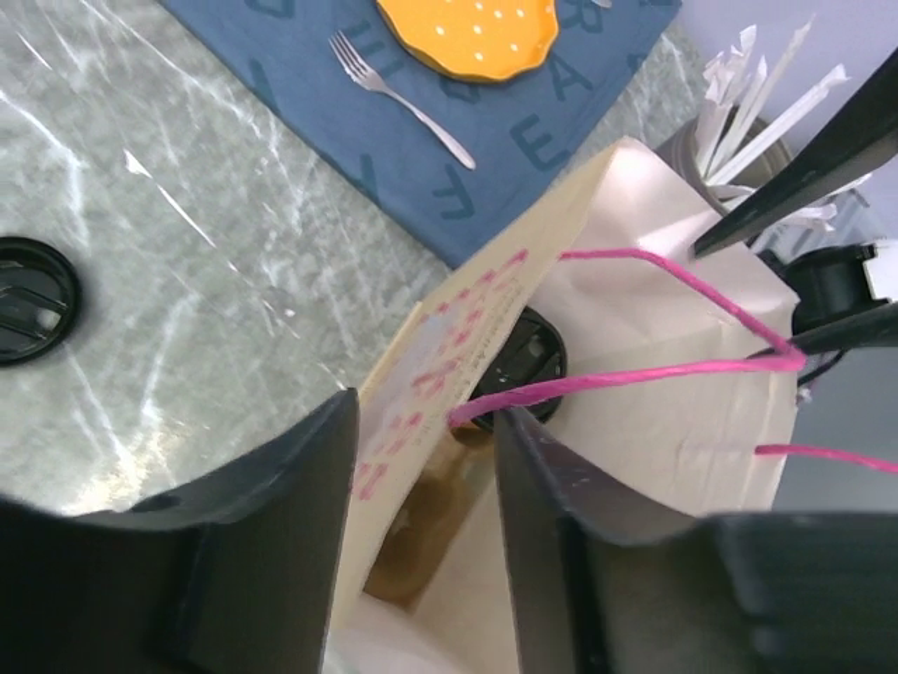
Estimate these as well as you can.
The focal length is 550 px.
Report fingertip-to-paper bag seen at (684, 434) range. Measure in cm.
=> ~16.6 cm.
Quick check: the fork seen at (354, 63) or the black lid seen at (38, 281), which is closer to the claw?
=> The black lid.
